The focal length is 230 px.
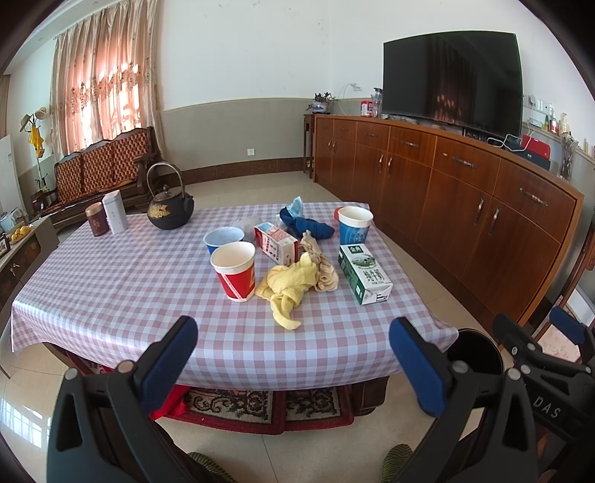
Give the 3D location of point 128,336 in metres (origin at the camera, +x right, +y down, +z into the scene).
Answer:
(-0.270, 0.139, 0.288)

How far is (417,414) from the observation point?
518 mm

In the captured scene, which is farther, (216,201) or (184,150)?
(184,150)

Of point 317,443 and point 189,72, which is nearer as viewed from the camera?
point 317,443

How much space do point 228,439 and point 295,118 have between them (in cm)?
299.8

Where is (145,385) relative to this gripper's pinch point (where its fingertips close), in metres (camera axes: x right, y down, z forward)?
(-0.052, 0.013, -0.072)

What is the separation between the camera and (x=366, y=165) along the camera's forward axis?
4.907 feet

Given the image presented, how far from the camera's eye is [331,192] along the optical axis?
214.3 centimetres

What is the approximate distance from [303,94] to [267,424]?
10.137 ft

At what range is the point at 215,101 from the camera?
6.961 ft

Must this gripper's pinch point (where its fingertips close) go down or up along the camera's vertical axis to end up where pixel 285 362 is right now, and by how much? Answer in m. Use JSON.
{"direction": "down", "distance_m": 0.118}

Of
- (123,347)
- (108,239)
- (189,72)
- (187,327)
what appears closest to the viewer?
(187,327)

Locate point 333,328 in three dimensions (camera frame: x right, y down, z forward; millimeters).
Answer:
(63, 112, 321)

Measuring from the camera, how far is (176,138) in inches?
87.02

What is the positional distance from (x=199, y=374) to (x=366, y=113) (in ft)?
7.151

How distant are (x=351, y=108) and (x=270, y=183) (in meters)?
1.234

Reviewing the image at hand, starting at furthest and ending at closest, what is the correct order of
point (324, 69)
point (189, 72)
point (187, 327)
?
point (324, 69) > point (189, 72) > point (187, 327)

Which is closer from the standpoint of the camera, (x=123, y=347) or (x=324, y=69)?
(x=123, y=347)

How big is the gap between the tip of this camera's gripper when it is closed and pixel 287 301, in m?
0.211

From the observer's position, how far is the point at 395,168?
1.222 meters

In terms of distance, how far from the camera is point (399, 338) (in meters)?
0.093

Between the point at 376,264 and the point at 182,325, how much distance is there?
355mm

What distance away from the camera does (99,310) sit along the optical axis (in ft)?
1.061

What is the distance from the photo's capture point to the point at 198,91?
1990mm

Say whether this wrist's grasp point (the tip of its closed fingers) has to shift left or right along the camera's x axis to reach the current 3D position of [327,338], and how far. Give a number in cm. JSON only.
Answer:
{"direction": "right", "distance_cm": 5.3}

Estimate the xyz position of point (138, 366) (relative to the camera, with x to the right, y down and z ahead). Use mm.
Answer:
(-58, 44, 65)

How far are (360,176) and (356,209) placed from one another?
127.9cm
